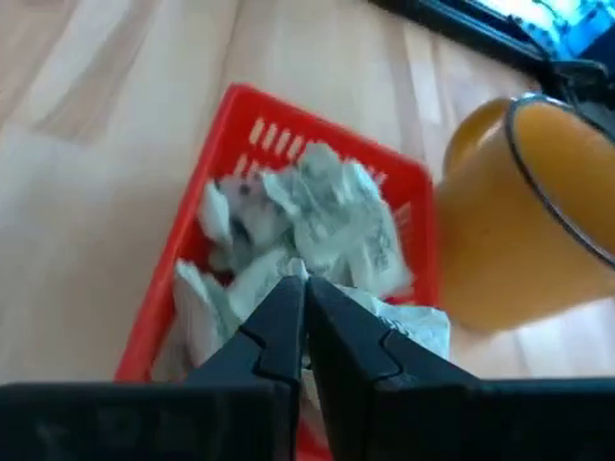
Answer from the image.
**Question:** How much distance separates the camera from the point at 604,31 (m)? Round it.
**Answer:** 3.04m.

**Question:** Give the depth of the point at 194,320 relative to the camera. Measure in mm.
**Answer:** 144mm.

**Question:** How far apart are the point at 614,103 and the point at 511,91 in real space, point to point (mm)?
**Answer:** 3156mm.

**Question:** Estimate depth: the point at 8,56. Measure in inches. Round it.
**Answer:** 8in.

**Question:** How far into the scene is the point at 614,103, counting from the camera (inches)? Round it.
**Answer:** 115in.

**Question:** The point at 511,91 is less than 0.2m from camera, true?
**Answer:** No.

